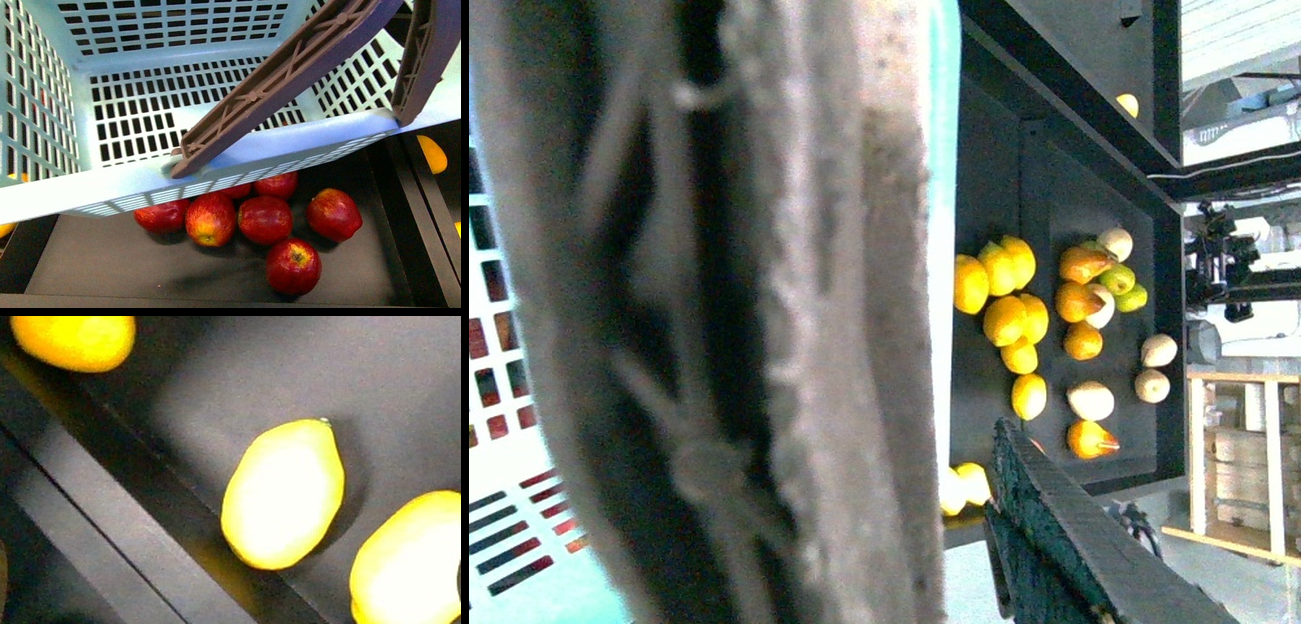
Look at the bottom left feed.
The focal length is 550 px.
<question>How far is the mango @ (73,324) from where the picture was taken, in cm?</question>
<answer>~32.4 centimetres.</answer>
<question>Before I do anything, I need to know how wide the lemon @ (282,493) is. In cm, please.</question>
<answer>~5.3 centimetres.</answer>
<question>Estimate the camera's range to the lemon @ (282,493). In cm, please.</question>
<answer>~26.6 centimetres.</answer>
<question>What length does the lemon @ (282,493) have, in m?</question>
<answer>~0.085 metres.</answer>
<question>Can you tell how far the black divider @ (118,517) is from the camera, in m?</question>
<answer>~0.281 metres.</answer>
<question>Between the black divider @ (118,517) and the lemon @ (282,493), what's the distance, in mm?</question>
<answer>~84 millimetres.</answer>
